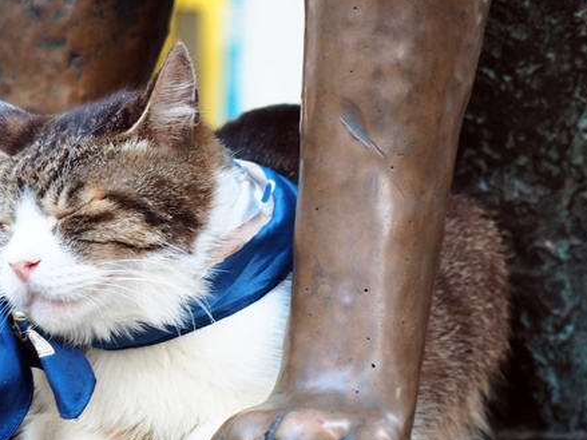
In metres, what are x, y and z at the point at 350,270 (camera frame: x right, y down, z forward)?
(0.05, 0.04, 1.00)

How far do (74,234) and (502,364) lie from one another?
24.0 inches

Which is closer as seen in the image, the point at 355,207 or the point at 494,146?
the point at 355,207

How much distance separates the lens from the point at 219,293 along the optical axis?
1.15 m

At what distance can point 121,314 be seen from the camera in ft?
3.80

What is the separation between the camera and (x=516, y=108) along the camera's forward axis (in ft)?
4.76

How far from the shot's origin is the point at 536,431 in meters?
1.54

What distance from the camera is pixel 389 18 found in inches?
39.9

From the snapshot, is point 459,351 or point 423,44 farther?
point 459,351

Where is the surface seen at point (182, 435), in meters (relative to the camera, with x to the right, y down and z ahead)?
(-0.11, 0.21, 1.15)

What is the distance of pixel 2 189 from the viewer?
49.0 inches

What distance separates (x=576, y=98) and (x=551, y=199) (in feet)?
0.44

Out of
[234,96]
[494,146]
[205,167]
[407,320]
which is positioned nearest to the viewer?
[407,320]

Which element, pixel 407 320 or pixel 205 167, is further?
pixel 205 167

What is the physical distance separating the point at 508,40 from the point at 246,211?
430mm

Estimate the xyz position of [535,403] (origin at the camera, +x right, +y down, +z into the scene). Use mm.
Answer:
(310, 235, 1549)

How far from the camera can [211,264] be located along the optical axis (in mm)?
1161

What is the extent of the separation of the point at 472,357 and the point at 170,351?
38cm

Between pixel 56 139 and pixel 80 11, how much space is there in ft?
0.75

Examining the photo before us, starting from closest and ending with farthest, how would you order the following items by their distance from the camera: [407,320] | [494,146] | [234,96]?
[407,320] < [494,146] < [234,96]

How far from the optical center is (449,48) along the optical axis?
1035 millimetres

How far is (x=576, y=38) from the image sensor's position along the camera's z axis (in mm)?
1395

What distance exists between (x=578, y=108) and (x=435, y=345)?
355 mm
